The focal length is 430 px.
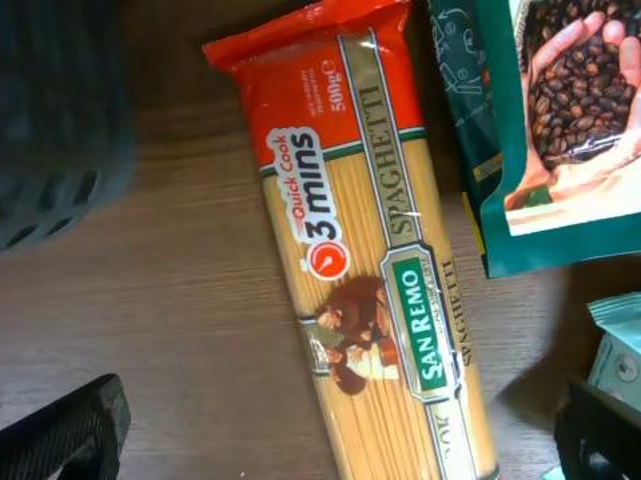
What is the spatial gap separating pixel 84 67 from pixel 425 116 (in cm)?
16.2

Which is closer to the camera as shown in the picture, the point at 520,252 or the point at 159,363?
the point at 520,252

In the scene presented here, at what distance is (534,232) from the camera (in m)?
0.180

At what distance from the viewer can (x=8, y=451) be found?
65 mm

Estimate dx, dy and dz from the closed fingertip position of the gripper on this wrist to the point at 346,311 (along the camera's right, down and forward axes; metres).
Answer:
(0.009, 0.000, 0.115)

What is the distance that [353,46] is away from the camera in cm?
19.5

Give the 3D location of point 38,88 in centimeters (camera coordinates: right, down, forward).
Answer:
(-10.5, -5.7, 16.6)

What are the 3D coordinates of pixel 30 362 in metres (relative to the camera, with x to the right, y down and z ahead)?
(-0.184, 0.078, 0.283)

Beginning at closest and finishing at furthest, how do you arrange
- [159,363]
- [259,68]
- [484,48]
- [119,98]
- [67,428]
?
[67,428]
[484,48]
[259,68]
[119,98]
[159,363]

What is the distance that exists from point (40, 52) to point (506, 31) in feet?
0.572

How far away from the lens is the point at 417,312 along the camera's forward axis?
20.7 centimetres

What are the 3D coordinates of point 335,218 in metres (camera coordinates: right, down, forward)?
(0.008, -0.010, 0.204)

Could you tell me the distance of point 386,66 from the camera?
0.640 ft

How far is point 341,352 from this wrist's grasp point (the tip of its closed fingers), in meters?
0.120

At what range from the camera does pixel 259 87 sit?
204 mm

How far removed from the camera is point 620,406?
2.96 inches

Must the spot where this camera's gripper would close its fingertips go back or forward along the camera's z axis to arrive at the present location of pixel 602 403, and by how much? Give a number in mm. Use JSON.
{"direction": "back", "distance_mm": 19}

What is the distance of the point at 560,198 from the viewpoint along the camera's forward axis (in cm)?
17.6

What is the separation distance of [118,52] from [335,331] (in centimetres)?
18.9

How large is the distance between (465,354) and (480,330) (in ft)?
0.081

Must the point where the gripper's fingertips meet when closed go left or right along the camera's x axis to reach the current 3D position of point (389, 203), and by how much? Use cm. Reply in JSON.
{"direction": "right", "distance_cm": 2.8}

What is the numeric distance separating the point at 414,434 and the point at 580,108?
16.6 centimetres

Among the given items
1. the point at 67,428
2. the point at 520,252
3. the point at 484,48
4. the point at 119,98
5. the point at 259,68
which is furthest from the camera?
the point at 119,98

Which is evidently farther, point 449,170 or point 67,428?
point 449,170

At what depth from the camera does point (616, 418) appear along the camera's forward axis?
72mm

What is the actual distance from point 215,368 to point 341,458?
8.9 cm

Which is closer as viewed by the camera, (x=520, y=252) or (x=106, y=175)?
(x=520, y=252)
